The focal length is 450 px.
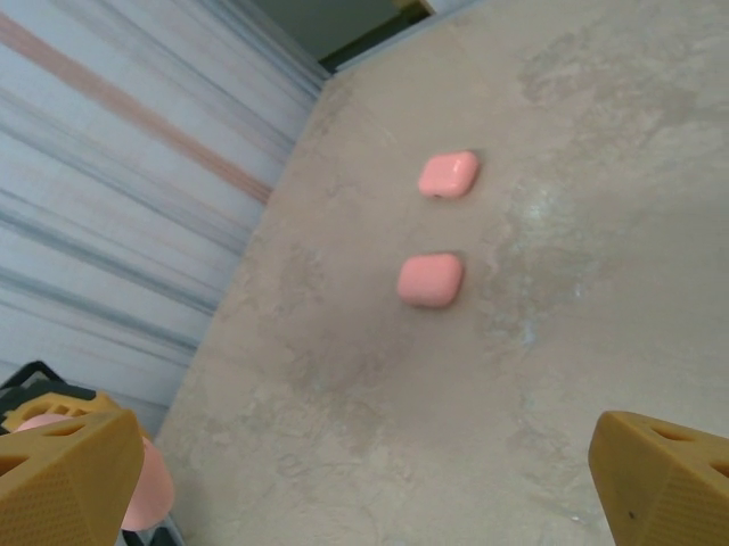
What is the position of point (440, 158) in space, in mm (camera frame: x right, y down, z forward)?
(74, -106, 426)

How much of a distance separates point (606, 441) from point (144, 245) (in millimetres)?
742

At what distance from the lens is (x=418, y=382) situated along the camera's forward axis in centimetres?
35.3

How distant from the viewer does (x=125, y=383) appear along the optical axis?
70.5cm

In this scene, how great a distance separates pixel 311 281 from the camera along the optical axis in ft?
1.77

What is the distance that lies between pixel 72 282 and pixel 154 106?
30.0cm

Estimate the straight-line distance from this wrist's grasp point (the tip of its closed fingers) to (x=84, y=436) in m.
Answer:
0.05

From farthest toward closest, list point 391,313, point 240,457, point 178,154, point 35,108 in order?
point 178,154, point 35,108, point 240,457, point 391,313

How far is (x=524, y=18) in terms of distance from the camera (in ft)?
1.52

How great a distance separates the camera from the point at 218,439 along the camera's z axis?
21.20 inches

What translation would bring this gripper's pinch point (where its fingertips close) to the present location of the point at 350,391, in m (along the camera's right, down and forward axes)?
(-0.011, 0.076, 0.311)

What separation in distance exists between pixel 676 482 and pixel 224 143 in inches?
31.82

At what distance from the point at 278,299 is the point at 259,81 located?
449 millimetres

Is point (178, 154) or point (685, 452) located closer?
point (685, 452)

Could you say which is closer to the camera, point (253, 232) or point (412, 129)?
point (412, 129)

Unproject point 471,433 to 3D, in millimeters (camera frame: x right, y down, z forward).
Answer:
(74, 110, 301)

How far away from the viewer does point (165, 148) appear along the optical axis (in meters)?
0.72

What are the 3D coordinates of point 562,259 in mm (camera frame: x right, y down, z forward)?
(138, -7, 308)

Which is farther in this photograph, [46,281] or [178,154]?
[178,154]

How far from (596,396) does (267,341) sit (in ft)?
1.28

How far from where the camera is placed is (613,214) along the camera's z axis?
296mm

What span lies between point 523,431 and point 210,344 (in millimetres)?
518

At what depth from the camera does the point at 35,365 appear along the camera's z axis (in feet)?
0.78

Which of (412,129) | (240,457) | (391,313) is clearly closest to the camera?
(391,313)

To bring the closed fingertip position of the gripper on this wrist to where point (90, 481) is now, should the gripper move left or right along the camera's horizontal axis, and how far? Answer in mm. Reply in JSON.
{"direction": "left", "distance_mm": 49}

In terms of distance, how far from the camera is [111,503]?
0.09 m

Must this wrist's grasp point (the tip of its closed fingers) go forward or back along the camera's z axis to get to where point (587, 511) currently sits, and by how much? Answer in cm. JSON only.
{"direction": "forward", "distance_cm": 13.9}
